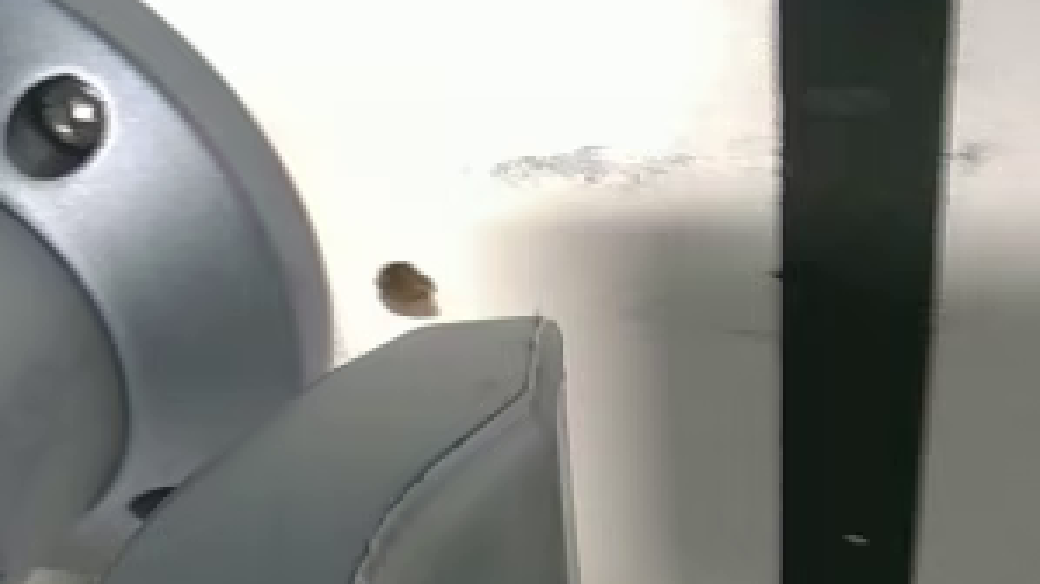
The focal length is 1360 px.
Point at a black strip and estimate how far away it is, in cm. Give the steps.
Location: (867, 144)
Edges: (780, 165), (944, 165)
Apparent size = 944 − 780 = 164 px
Physical size ≈ 1.9 cm
Distance from the camera = focal length × physical size ÷ apparent size = 1360 × 1.9 ÷ 164 = 15.8 cm
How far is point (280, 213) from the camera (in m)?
0.183
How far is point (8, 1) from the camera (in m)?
0.165
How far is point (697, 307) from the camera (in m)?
0.182
